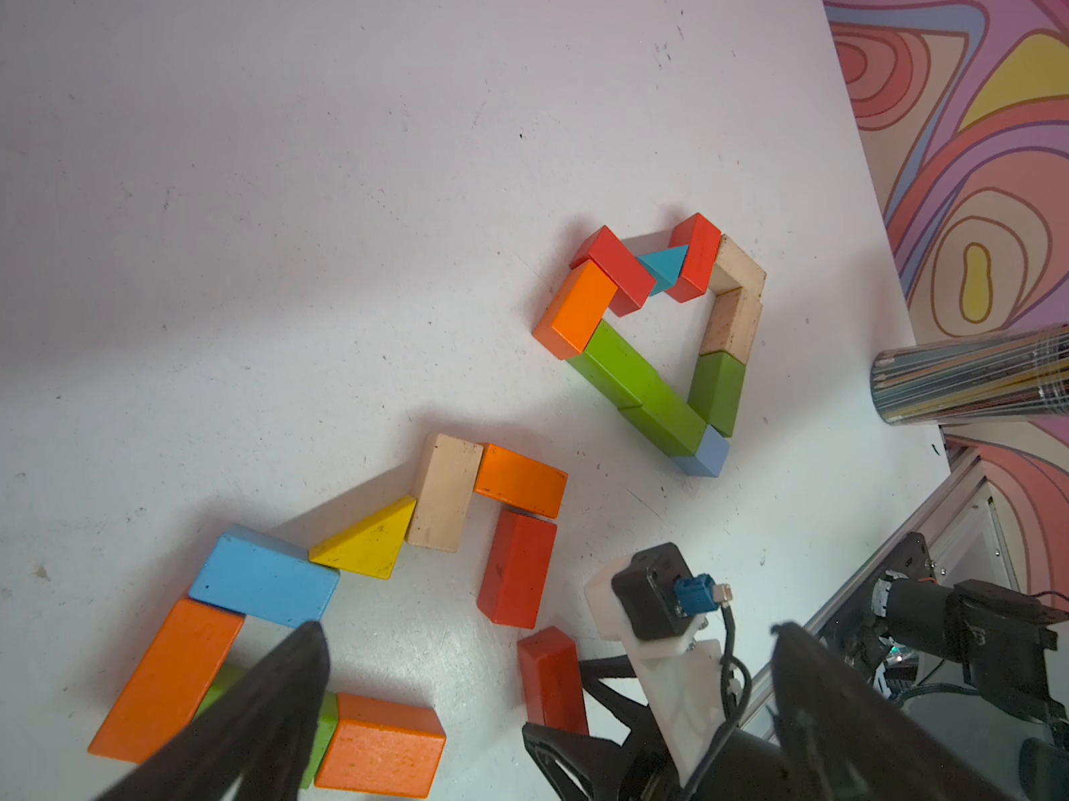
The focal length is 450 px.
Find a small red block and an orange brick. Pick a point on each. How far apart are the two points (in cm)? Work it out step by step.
Small red block: pixel (604, 248), depth ≈ 32.7 cm
Orange brick: pixel (387, 743), depth ≈ 23.3 cm
Gap across the image ≈ 29.7 cm
Depth gap = 32.7 - 23.3 = 9.4 cm
Total distance = √(gap across the image² + depth gap²) = √(29.7² + 9.4²) = 31.2 cm
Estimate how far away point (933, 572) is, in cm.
52.1
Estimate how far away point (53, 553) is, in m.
0.204
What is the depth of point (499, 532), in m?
0.291
